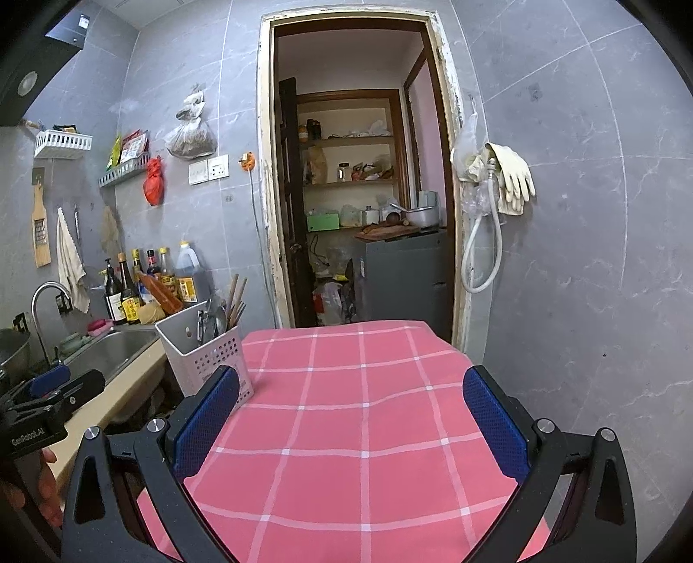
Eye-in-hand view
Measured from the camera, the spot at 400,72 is 163.4 cm away.
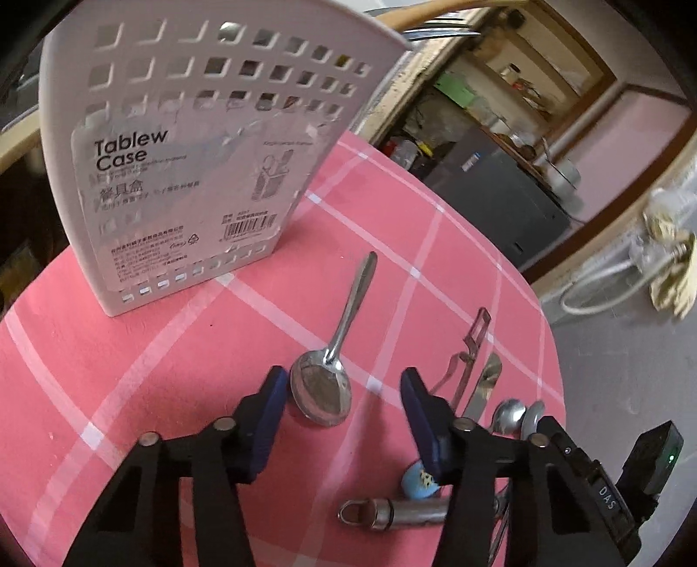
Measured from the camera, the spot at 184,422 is 9.0 cm away.
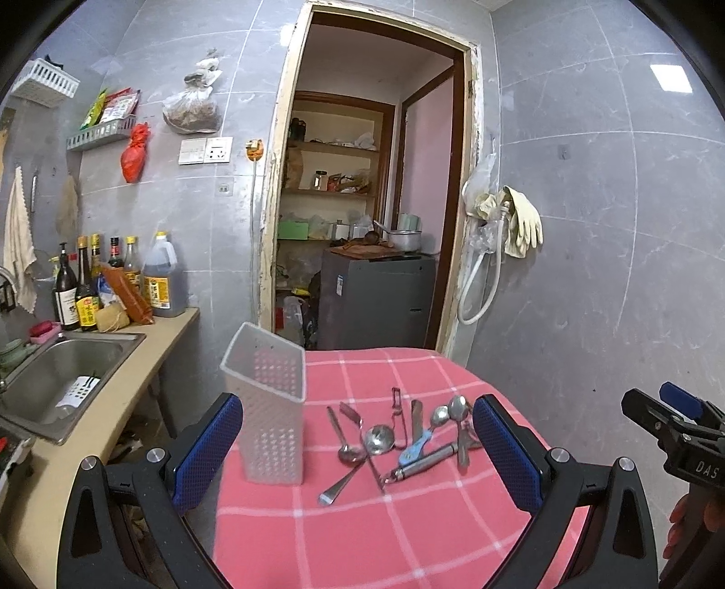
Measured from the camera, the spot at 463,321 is 98.9 cm away.
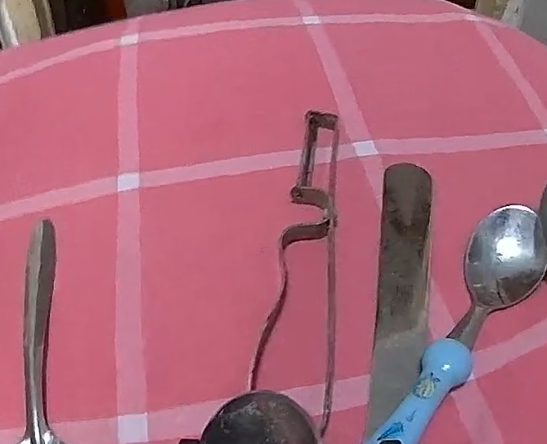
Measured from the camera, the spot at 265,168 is 21.0 cm away.
